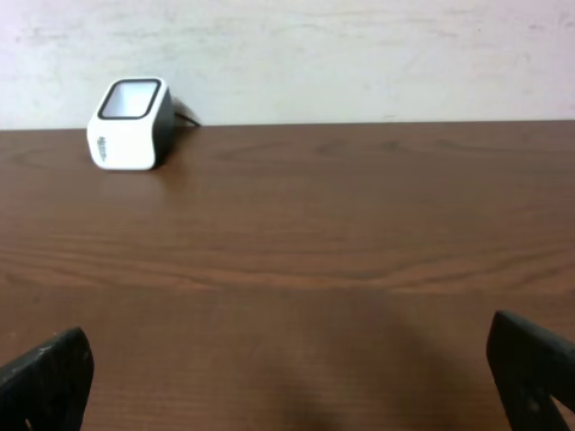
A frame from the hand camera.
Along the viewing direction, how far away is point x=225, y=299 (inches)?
approximately 12.5in
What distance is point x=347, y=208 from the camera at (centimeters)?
approximately 41.7cm
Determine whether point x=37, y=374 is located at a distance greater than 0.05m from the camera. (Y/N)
Y
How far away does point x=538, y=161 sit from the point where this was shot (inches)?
approximately 19.3in
